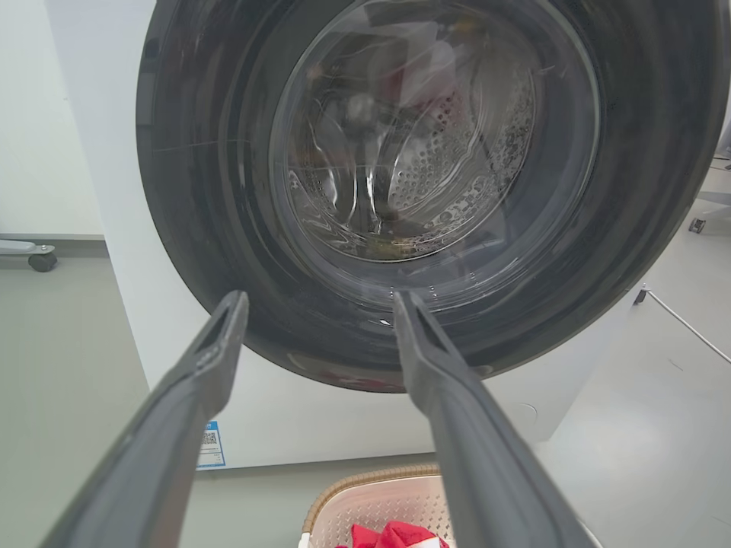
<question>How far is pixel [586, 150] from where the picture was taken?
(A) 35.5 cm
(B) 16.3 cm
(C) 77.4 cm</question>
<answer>(A)</answer>
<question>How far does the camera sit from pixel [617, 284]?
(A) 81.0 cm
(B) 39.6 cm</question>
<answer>(B)</answer>
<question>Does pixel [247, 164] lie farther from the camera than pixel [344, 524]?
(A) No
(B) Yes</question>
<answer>(A)</answer>
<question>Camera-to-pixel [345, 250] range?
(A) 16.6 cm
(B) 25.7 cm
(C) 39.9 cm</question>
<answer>(C)</answer>
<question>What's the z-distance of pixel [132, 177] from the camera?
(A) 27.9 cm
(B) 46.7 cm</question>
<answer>(A)</answer>
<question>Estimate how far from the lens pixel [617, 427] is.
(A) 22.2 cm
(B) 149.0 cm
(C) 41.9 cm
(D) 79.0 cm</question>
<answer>(D)</answer>
